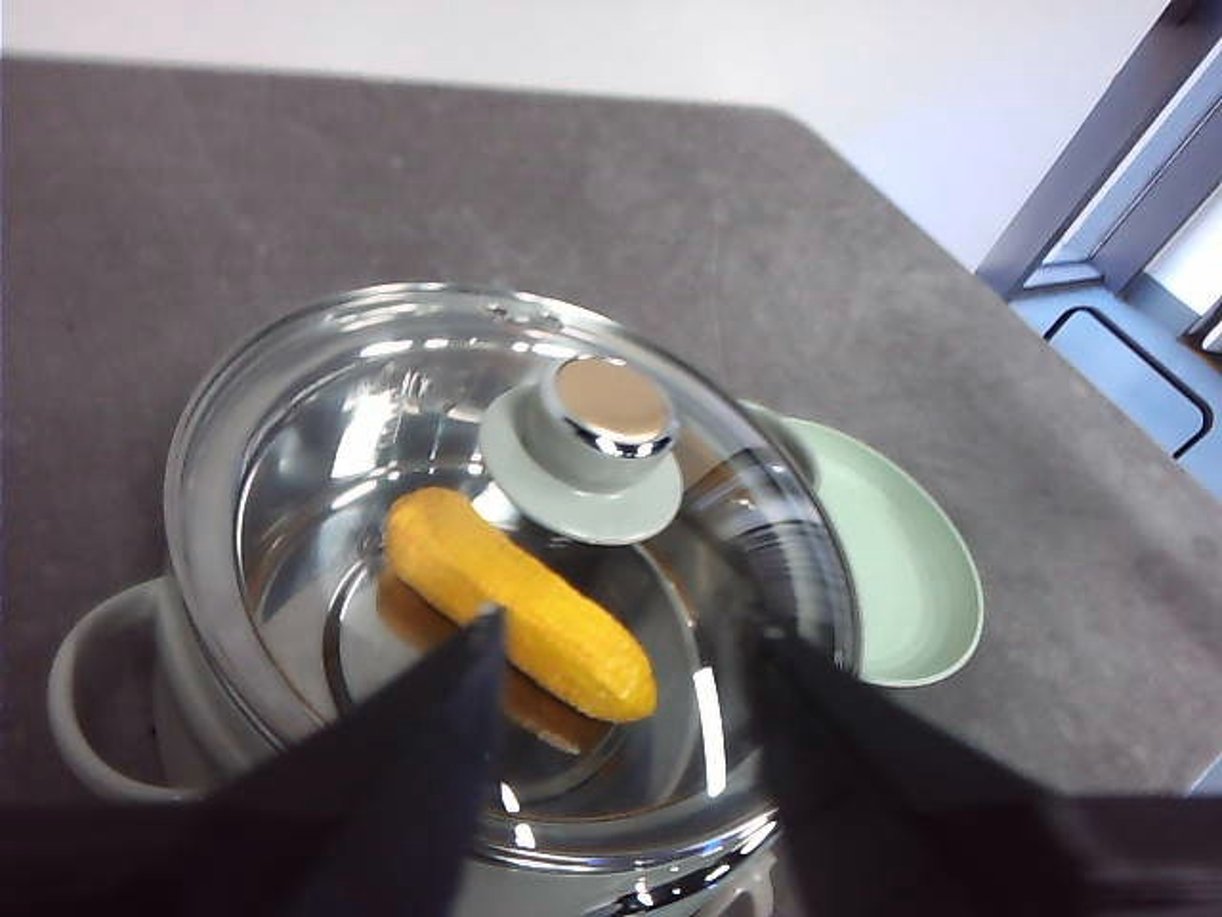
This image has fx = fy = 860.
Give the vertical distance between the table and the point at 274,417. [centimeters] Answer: about 12.5cm
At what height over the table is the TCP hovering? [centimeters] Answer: about 26.0cm
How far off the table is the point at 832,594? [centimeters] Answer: about 12.7cm
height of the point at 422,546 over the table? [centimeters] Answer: about 11.8cm
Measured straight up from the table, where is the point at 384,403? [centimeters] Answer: about 11.1cm
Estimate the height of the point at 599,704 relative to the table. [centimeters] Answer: about 10.4cm
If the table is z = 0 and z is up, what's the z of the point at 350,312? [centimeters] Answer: about 13.6cm
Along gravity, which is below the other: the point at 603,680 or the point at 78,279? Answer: the point at 78,279
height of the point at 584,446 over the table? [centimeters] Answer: about 19.1cm
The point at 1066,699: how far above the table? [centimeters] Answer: about 0.0cm
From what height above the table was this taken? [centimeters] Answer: about 36.6cm
